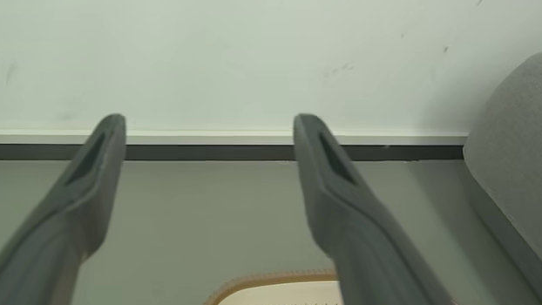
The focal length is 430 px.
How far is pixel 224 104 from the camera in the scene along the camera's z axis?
2.487 ft

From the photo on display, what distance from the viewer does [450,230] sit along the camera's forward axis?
31.28 inches

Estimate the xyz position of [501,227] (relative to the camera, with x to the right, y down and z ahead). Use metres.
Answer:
(0.354, 0.115, 0.713)

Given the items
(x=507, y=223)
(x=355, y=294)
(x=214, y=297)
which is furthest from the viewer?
(x=507, y=223)

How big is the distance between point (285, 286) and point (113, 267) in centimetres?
27.6

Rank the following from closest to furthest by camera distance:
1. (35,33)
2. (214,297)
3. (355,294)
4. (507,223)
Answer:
(355,294), (214,297), (35,33), (507,223)

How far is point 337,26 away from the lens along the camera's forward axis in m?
0.71

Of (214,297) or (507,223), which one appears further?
(507,223)

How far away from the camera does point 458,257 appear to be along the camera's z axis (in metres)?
0.75

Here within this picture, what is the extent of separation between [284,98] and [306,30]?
134 millimetres

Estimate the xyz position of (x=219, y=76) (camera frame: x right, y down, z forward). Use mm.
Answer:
(-88, -132, 721)

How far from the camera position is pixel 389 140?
0.88 meters

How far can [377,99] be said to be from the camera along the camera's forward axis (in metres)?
0.82

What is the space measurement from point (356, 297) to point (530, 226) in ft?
2.17

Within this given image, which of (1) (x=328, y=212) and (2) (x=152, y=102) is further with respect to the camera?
(2) (x=152, y=102)

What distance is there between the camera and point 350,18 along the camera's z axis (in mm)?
708

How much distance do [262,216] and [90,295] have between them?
0.31 meters

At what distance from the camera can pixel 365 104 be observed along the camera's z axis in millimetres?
822

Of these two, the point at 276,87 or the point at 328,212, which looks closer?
the point at 328,212

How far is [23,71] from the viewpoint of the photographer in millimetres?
634

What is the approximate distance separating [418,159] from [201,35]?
0.53 m

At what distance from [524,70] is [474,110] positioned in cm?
21.6

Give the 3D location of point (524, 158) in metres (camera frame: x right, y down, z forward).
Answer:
(0.359, 0.006, 0.652)
